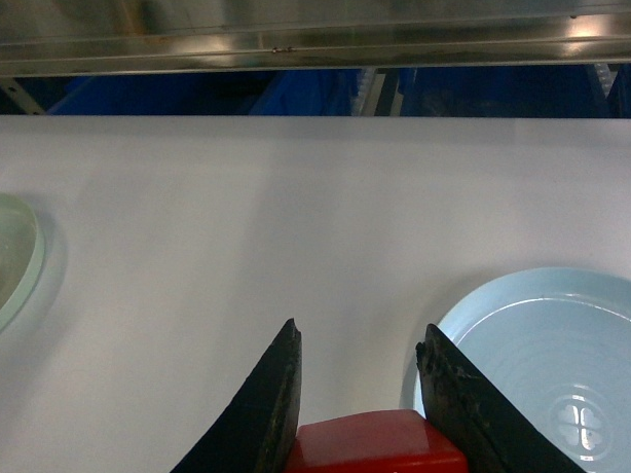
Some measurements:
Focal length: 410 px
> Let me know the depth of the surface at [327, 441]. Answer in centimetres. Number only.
7.7
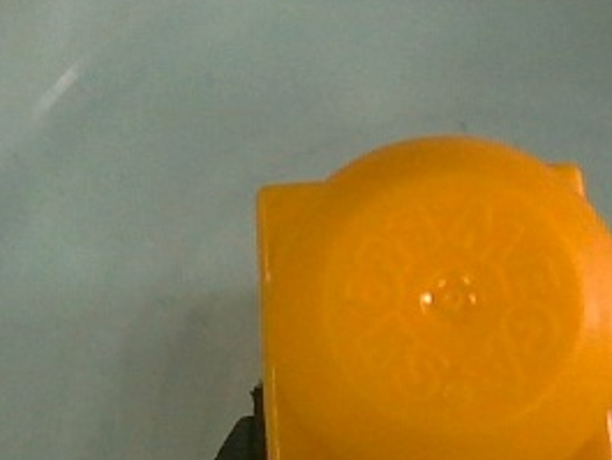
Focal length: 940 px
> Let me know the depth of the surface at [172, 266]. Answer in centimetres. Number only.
13.2
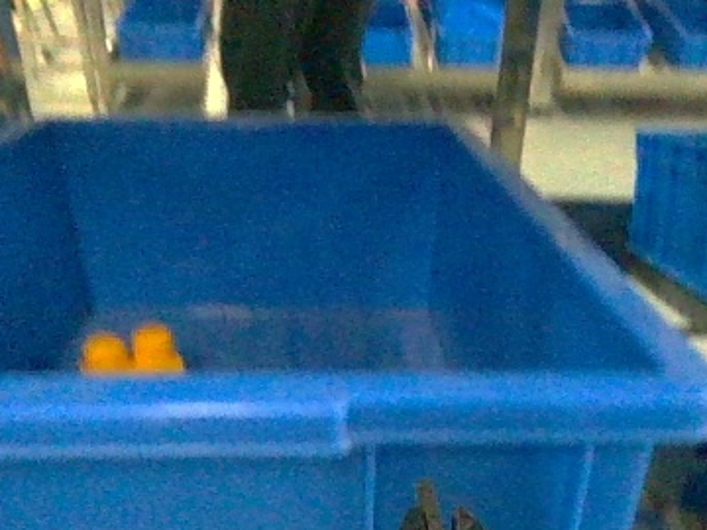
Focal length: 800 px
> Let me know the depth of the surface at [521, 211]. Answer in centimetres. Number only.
42.7
